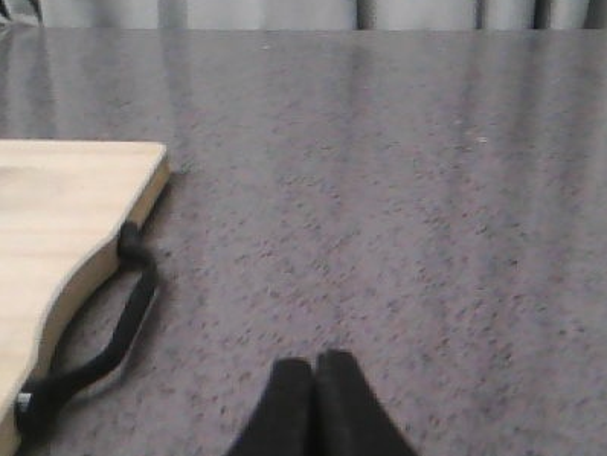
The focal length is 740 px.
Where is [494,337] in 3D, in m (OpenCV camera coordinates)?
(0.068, 0.039, 0.266)

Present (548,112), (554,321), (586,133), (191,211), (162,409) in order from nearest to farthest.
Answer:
(162,409) → (554,321) → (191,211) → (586,133) → (548,112)

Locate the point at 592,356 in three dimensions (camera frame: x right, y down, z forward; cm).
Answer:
(9.9, 4.4, 25.6)

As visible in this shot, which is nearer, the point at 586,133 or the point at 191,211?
the point at 191,211

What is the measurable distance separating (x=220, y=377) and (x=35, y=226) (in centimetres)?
11.3

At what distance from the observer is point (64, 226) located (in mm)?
309

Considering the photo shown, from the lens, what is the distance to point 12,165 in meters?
0.366

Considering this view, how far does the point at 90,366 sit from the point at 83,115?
0.929ft

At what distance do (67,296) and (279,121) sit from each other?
0.229 m

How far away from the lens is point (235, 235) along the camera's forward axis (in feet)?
1.107

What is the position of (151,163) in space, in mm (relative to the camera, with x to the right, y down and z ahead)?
(-74, -31, 364)

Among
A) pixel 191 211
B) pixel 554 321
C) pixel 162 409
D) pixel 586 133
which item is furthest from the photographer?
pixel 586 133

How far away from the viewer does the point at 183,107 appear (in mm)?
496

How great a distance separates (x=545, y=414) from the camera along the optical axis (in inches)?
9.11

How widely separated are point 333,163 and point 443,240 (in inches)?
3.93

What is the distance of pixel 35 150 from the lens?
384 millimetres

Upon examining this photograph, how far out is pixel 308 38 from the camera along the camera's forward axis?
653mm

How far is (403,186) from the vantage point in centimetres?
38.1

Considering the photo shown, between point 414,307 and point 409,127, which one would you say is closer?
point 414,307

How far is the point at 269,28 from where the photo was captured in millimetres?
688

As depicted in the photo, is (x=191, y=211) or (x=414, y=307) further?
(x=191, y=211)

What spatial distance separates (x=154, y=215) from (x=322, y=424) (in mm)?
275

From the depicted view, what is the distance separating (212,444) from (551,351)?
0.120m
